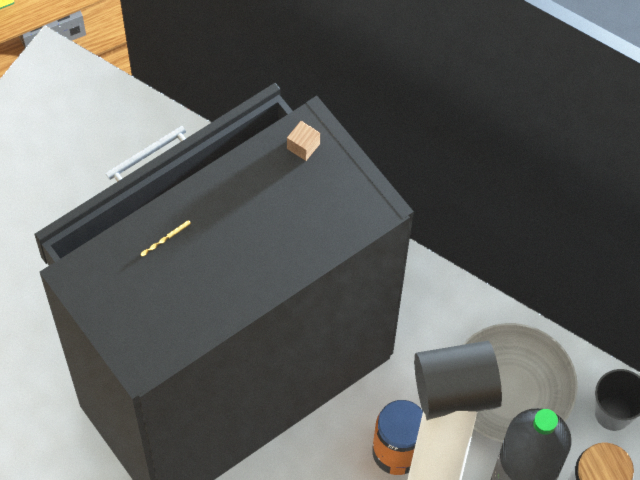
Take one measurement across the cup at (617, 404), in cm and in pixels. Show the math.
Physical span ≈ 9.0 cm
Endpoints: (617, 369), (617, 430)
Span in pixels = 430 - 369 = 61 px
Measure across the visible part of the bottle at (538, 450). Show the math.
Physical span ≈ 8.6 cm
Endpoints: (504, 439), (565, 459)
Span in pixels = √((565 - 504)² + (459 - 439)²) = 64 px
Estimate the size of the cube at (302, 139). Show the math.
Physical span ≈ 3.8 cm
Endpoints: (294, 153), (311, 128)
Span in pixels = √((311 - 294)² + (153 - 128)²) = 30 px
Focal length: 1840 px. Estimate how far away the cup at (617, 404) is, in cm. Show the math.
Distance from the camera = focal length × physical span / span in pixels = 1840 × 9.0 / 61 = 271.5 cm
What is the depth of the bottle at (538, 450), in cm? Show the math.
Distance from the camera = focal length × physical span / span in pixels = 1840 × 8.6 / 64 = 247.2 cm
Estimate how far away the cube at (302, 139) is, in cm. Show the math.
Distance from the camera = focal length × physical span / span in pixels = 1840 × 3.8 / 30 = 233.1 cm
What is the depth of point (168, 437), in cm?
239.3
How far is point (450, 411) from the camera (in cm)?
207.2
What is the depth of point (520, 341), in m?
2.755
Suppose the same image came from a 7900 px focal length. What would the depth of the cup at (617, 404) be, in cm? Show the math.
Distance from the camera = focal length × physical span / span in pixels = 7900 × 9.0 / 61 = 1165.6 cm
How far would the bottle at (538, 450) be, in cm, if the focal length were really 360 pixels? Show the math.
Distance from the camera = focal length × physical span / span in pixels = 360 × 8.6 / 64 = 48.4 cm
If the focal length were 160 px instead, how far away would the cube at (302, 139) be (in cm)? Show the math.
Distance from the camera = focal length × physical span / span in pixels = 160 × 3.8 / 30 = 20.3 cm
